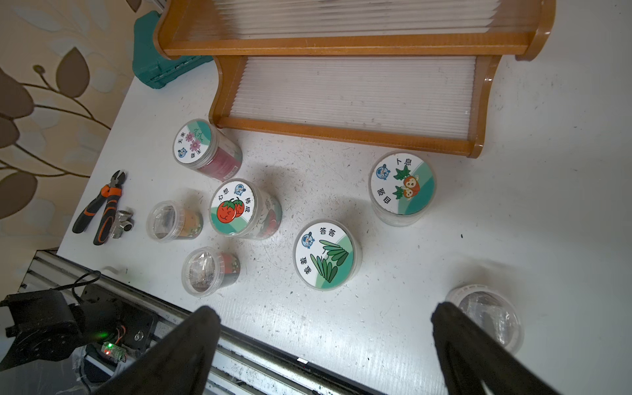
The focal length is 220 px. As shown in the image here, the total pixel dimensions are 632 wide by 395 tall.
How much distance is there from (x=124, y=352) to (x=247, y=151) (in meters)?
0.404

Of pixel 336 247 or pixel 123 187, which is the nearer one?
pixel 336 247

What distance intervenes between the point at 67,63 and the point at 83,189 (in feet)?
0.945

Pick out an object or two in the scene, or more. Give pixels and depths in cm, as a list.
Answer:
- tomato jar [232, 209]: 33.1 cm

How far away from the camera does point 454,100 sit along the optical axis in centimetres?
37.4

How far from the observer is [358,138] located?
39.3cm

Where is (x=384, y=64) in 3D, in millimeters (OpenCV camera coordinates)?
(122, -230, 424)

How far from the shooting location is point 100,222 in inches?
19.00

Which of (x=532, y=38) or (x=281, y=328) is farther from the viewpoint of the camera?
(x=281, y=328)

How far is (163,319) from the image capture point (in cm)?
41.4

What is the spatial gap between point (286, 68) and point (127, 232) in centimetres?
48.3

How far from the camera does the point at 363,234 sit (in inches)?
14.04

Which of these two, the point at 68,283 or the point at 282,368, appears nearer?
the point at 282,368

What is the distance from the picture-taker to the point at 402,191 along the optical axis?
0.274 m

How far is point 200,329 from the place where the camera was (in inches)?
3.47

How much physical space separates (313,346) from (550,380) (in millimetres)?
293

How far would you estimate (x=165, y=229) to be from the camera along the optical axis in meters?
0.386

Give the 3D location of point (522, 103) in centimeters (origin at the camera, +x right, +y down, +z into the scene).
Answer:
(31.7, -13.1, 34.6)
